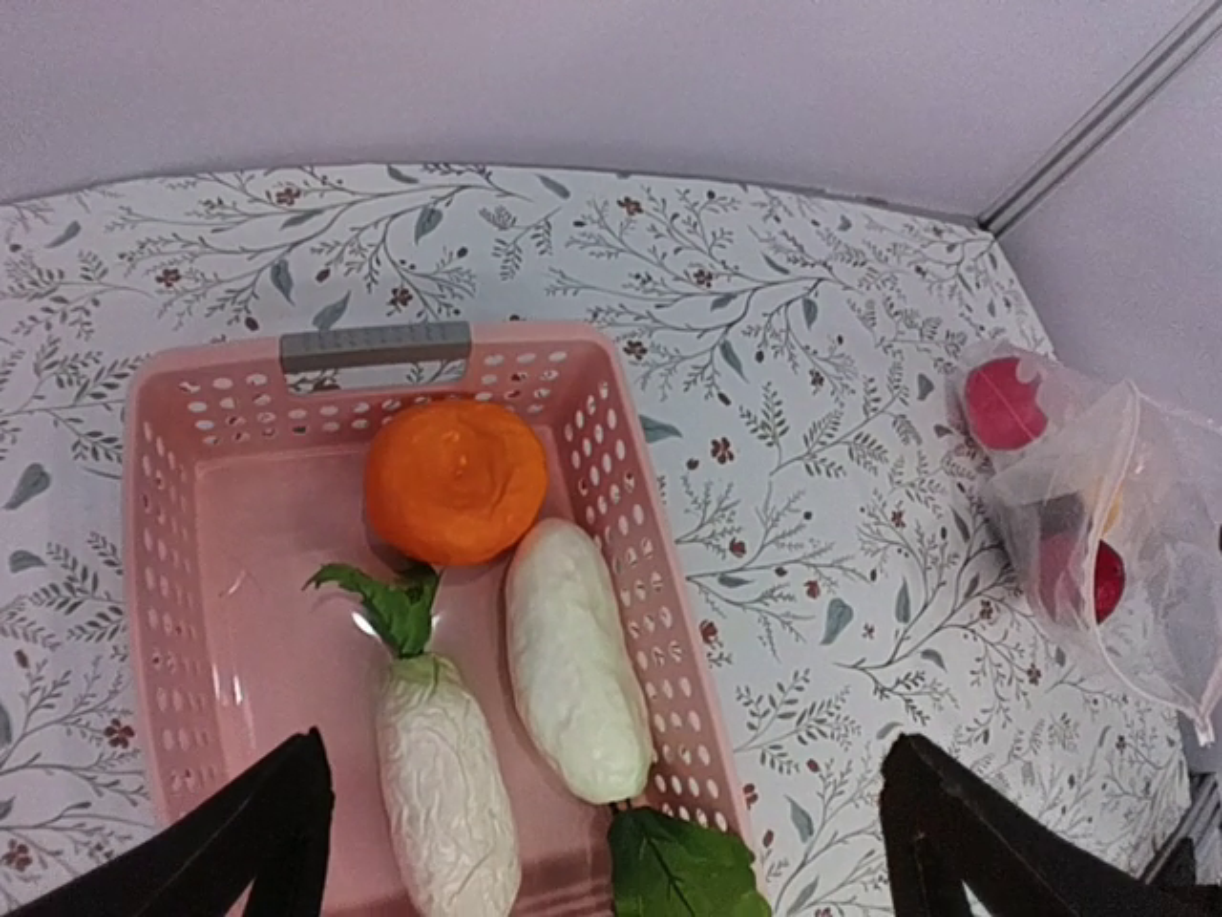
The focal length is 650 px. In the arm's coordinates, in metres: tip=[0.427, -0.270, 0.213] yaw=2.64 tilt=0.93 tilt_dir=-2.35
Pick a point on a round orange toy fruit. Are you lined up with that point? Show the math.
Round orange toy fruit: pixel (455, 469)
Going straight down, the gripper lands at: (466, 750)
Error right in the image: about -0.012 m
Error up in the image: about 0.113 m
Image right, in the arm's axes = (cos(yaw), sin(yaw)) = (cos(2.64), sin(2.64)) = (-0.877, 0.481)
Image up, in the arm's axes = (-sin(yaw), cos(yaw)) = (-0.481, -0.877)
Move = error right * image right + error up * image up = -0.012 * (-0.877, 0.481) + 0.113 * (-0.481, -0.877) = (-0.044, -0.105) m
Goal = tip + move = (0.427, -0.270) + (-0.044, -0.105) = (0.383, -0.375) m
Length of the move = sqrt((-0.044)^2 + (-0.105)^2) = 0.114 m
Lined up (within 0.02 m)? 0.114 >= 0.02, so no
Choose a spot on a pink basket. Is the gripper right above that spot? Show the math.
Pink basket: pixel (243, 463)
Going straight down, the gripper lands at: (466, 750)
Error right in the image: about -0.114 m
Error up in the image: about 0.123 m
Image right, in the arm's axes = (cos(yaw), sin(yaw)) = (cos(2.64), sin(2.64)) = (-0.877, 0.481)
Image up, in the arm's axes = (-sin(yaw), cos(yaw)) = (-0.481, -0.877)
Move = error right * image right + error up * image up = -0.114 * (-0.877, 0.481) + 0.123 * (-0.481, -0.877) = (0.041, -0.163) m
Goal = tip + move = (0.427, -0.270) + (0.041, -0.163) = (0.468, -0.433) m
Length of the move = sqrt(0.041^2 + (-0.163)^2) = 0.168 m
Lined up (within 0.02 m)? 0.168 >= 0.02, so no
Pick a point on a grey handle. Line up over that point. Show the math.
Grey handle: pixel (379, 344)
Going straight down, the gripper lands at: (466, 750)
Error right in the image: about -0.051 m
Error up in the image: about 0.151 m
Image right, in the arm's axes = (cos(yaw), sin(yaw)) = (cos(2.64), sin(2.64)) = (-0.877, 0.481)
Image up, in the arm's axes = (-sin(yaw), cos(yaw)) = (-0.481, -0.877)
Move = error right * image right + error up * image up = -0.051 * (-0.877, 0.481) + 0.151 * (-0.481, -0.877) = (-0.028, -0.157) m
Goal = tip + move = (0.427, -0.270) + (-0.028, -0.157) = (0.399, -0.427) m
Length of the move = sqrt((-0.028)^2 + (-0.157)^2) = 0.159 m
Lined up already (within 0.02 m)? 0.159 >= 0.02, so no
